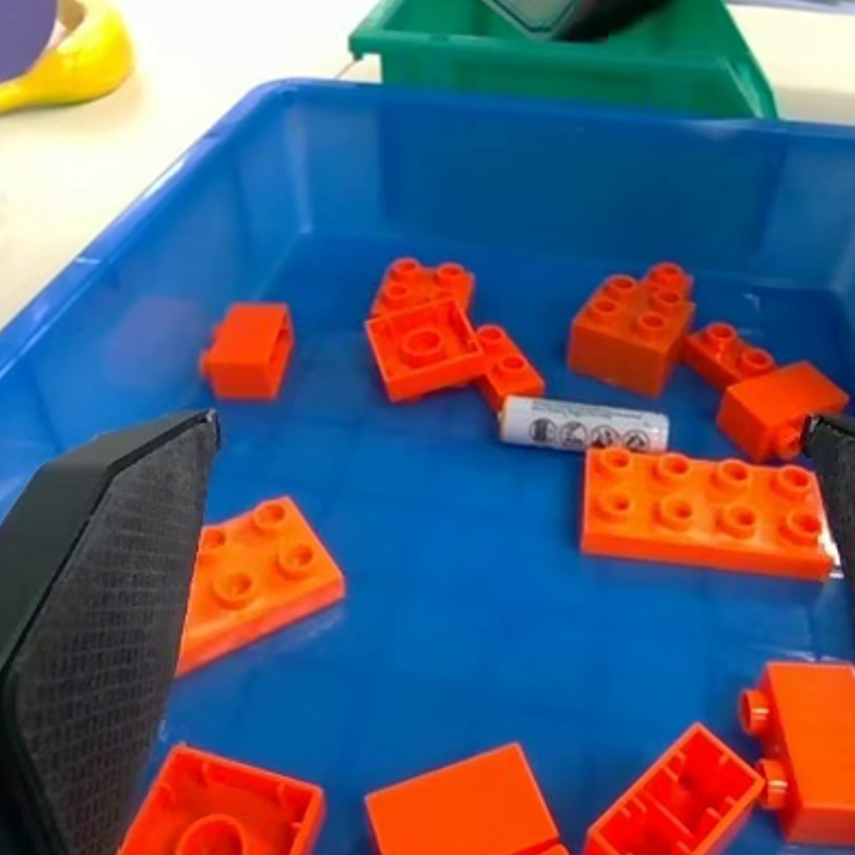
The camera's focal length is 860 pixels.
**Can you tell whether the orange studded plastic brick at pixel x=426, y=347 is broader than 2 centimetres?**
yes

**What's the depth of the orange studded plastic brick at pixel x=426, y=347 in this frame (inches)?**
The camera is 10.6 inches from the orange studded plastic brick at pixel x=426, y=347.

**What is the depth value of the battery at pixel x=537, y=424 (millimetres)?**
Estimated at 240 millimetres.

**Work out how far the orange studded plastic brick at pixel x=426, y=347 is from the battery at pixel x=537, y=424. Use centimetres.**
My estimate is 4.8 centimetres.

